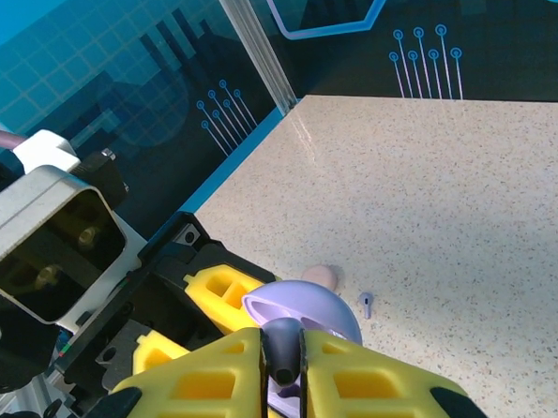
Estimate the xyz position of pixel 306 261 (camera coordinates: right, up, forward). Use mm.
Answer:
(40, -77, 540)

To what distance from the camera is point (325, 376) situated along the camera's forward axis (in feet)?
0.215

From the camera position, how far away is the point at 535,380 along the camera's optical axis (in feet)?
1.070

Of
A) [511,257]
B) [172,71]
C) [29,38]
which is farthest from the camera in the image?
[172,71]

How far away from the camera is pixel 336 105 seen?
0.795 metres

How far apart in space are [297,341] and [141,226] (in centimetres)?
74.7

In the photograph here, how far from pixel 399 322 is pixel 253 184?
1.352 ft

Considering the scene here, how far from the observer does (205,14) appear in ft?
2.492

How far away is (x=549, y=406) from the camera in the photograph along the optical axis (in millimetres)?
310

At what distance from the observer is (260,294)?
0.414ft

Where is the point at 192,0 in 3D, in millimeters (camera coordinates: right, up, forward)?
(-173, 418, 733)

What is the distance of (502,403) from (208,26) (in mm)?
793

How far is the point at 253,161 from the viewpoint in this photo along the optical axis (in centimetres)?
79.2

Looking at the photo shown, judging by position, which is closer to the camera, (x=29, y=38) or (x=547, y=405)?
(x=547, y=405)

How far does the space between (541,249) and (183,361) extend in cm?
45.0

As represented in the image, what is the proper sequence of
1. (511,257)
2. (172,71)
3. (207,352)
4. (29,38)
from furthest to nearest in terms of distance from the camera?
(172,71), (29,38), (511,257), (207,352)

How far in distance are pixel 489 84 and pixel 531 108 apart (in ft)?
0.239

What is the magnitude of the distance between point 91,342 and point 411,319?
1.157 feet

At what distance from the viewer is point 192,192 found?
32.93 inches

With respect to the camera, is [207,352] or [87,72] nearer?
[207,352]

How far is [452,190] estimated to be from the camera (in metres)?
0.507

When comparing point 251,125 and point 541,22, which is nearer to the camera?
point 541,22

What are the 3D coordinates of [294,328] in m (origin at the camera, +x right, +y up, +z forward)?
(0.004, -0.029, 0.089)
